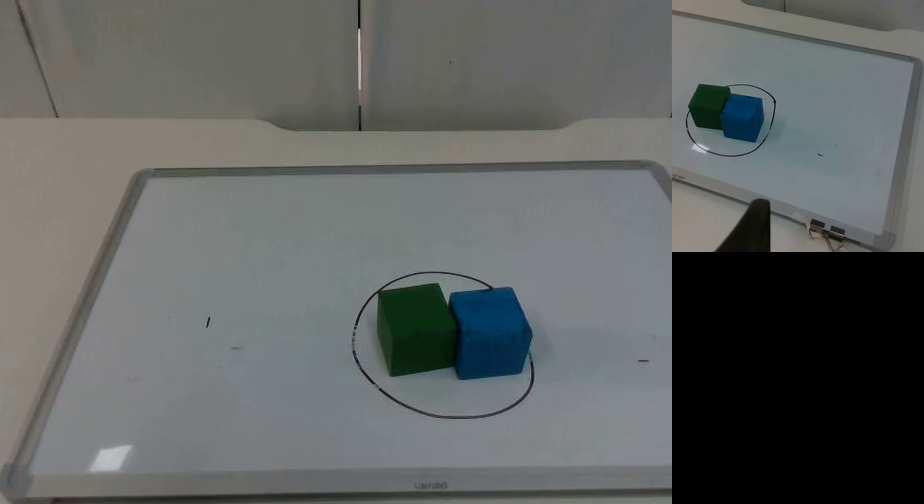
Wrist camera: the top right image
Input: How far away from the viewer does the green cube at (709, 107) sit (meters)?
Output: Approx. 0.465 meters.
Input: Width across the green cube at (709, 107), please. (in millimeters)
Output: Approx. 52 millimeters.
